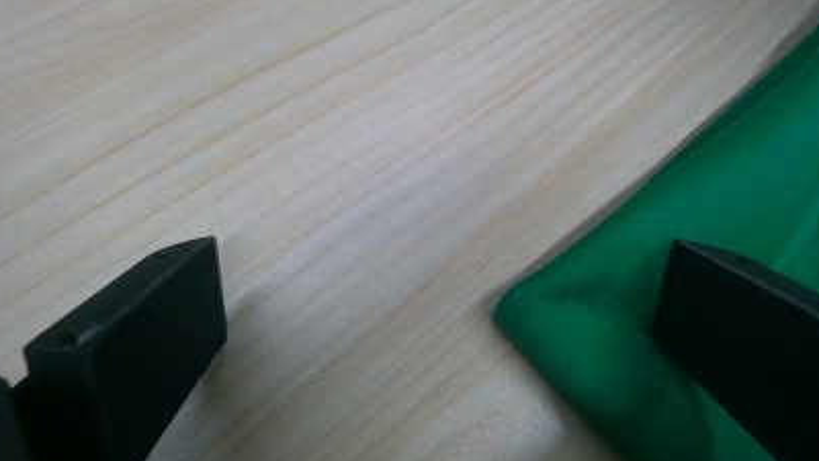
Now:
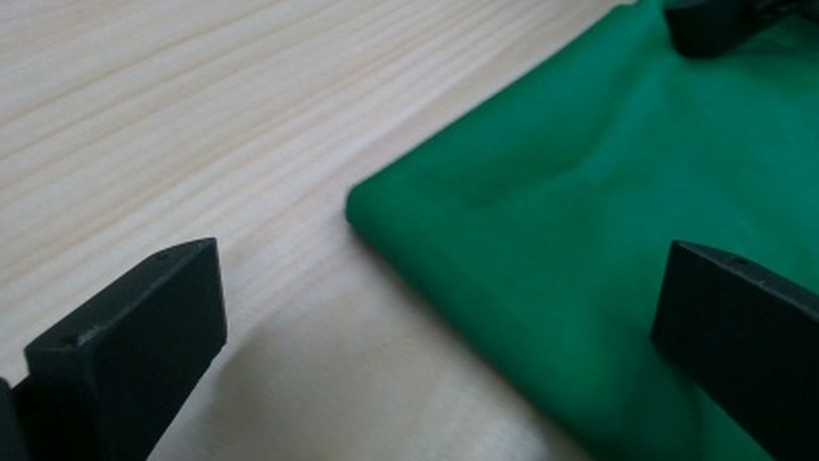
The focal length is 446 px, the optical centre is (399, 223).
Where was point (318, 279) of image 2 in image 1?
[457, 394]
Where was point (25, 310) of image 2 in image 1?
hidden
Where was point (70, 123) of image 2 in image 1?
[150, 174]
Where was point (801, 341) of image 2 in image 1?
on the gripper
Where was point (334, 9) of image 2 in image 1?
[440, 25]
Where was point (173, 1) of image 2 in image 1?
[253, 13]
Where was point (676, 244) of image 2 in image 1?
on the gripper
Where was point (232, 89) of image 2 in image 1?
[331, 131]
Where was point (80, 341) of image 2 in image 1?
on the gripper
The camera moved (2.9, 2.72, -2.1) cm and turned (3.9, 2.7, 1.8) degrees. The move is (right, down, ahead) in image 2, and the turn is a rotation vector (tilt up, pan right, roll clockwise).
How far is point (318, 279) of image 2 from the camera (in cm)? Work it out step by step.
Same point in image 1: (457, 394)
Lens distortion: small
With the camera's turn undone = (457, 394) rotated by (-3.9, -2.7, -1.8) degrees = (443, 427)
Shift in y = 427 - 279 = 148 px
Pixels from centre = 427 - 223 = 204 px
Depth = (focal length · move down - pixels from centre · move ahead) / shift = (446 · 2.72 - 204 · (-2.1)) / 148 = (1213.12 - (-428.4)) / 148 = 1641.52 / 148 = 11.1 cm
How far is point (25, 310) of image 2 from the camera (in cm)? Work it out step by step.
Same point in image 1: hidden, so can't triangulate
Depth ≈ 10.3 cm
